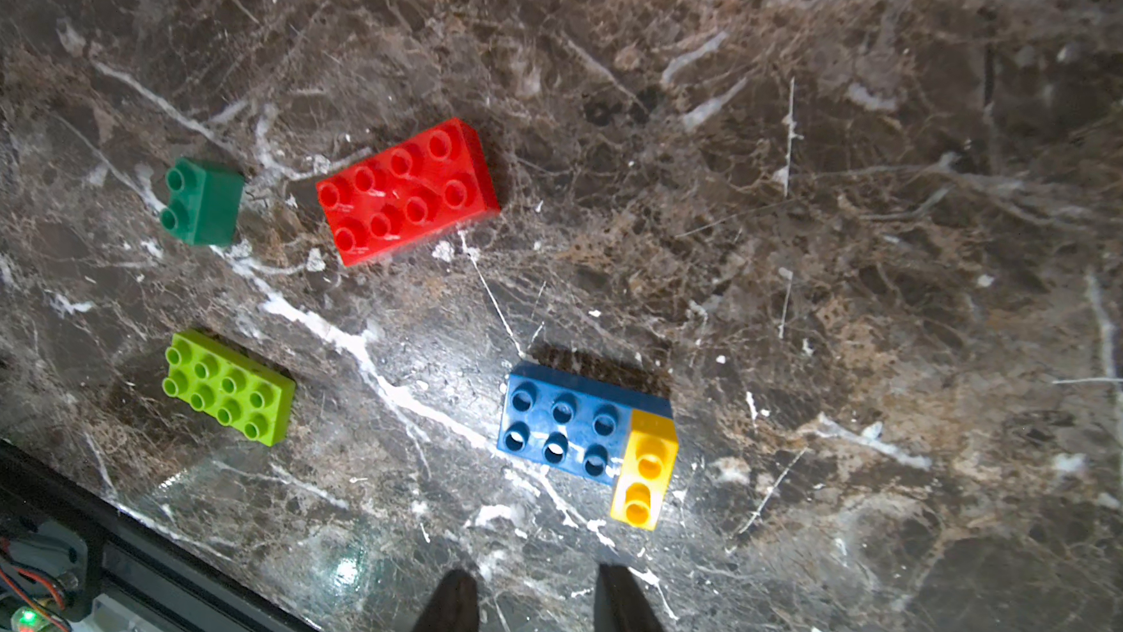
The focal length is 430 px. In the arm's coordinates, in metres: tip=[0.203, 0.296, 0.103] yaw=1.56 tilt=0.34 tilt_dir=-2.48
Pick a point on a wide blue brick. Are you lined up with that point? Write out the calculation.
Wide blue brick: pixel (565, 422)
Spot straight below the gripper: (581, 445)
Gap right in the image ≈ -0.006 m
Gap up in the image ≈ 0.010 m
Image right, in the arm's axes = (cos(yaw), sin(yaw)) = (cos(1.56), sin(1.56)) = (0.011, 1.000)
Image up, in the arm's axes = (-sin(yaw), cos(yaw)) = (-1.000, 0.011)
Move = gap right × image right + gap up × image up = -0.006 × (0.011, 1.000) + 0.010 × (-1.000, 0.011) = (-0.010, -0.006) m
New position = tip + move = (0.203, 0.296) + (-0.010, -0.006) = (0.193, 0.290) m
Length of the move = √((-0.010)² + (-0.006)²) = 0.012 m
Lined up (within 0.02 m)? 0.012 < 0.02, so yes
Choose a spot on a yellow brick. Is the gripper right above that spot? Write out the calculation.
Yellow brick: pixel (650, 451)
Spot straight below the gripper: (581, 445)
Gap right in the image ≈ 0.025 m
Gap up in the image ≈ 0.009 m
Image right, in the arm's axes = (cos(yaw), sin(yaw)) = (cos(1.56), sin(1.56)) = (0.011, 1.000)
Image up, in the arm's axes = (-sin(yaw), cos(yaw)) = (-1.000, 0.011)
Move = gap right × image right + gap up × image up = 0.025 × (0.011, 1.000) + 0.009 × (-1.000, 0.011) = (-0.009, 0.025) m
New position = tip + move = (0.203, 0.296) + (-0.009, 0.025) = (0.194, 0.321) m
Length of the move = √((-0.009)² + 0.025²) = 0.027 m
Lined up (within 0.02 m)? 0.027 ≥ 0.02, so no
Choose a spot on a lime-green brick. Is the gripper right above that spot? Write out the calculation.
Lime-green brick: pixel (229, 387)
Spot straight below the gripper: (581, 445)
Gap right in the image ≈ -0.173 m
Gap up in the image ≈ 0.007 m
Image right, in the arm's axes = (cos(yaw), sin(yaw)) = (cos(1.56), sin(1.56)) = (0.011, 1.000)
Image up, in the arm's axes = (-sin(yaw), cos(yaw)) = (-1.000, 0.011)
Move = gap right × image right + gap up × image up = -0.173 × (0.011, 1.000) + 0.007 × (-1.000, 0.011) = (-0.009, -0.173) m
New position = tip + move = (0.203, 0.296) + (-0.009, -0.173) = (0.194, 0.123) m
Length of the move = √((-0.009)² + (-0.173)²) = 0.173 m
Lined up (within 0.02 m)? 0.173 ≥ 0.02, so no
